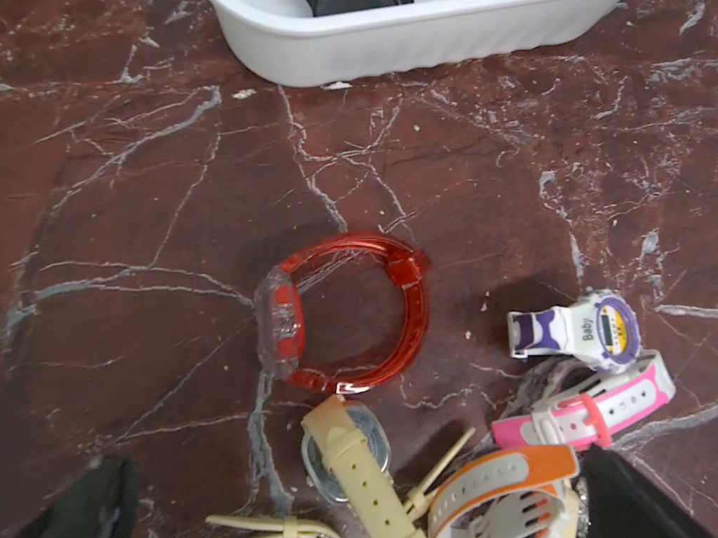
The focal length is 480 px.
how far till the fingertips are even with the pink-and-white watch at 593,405 7.2 cm in the pointing direction.
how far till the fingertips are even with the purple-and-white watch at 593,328 9.3 cm in the pointing direction.
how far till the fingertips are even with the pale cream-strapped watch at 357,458 5.6 cm in the pointing direction.
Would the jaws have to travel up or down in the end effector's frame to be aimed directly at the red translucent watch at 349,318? In the end effector's frame, pointing straight at the red translucent watch at 349,318 requires the gripper to move down.
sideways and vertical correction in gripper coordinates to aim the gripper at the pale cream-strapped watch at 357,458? It's 0.1 cm left and 7.1 cm down in the gripper's frame.
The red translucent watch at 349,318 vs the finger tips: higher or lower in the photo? In the photo, the red translucent watch at 349,318 appears higher than the finger tips.
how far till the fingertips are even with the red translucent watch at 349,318 11.4 cm in the pointing direction.
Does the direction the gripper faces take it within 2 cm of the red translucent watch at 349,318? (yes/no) No
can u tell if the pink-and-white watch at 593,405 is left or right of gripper Should be right.
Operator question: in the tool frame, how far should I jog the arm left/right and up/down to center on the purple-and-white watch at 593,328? Aligning the claw with the purple-and-white watch at 593,328 in the gripper's own frame takes 9.8 cm right and 4.5 cm down.
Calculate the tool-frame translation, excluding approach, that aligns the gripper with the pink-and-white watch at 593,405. To center the pink-and-white watch at 593,405 on the tool axis, the gripper moves 9.3 cm right and 6.4 cm down.
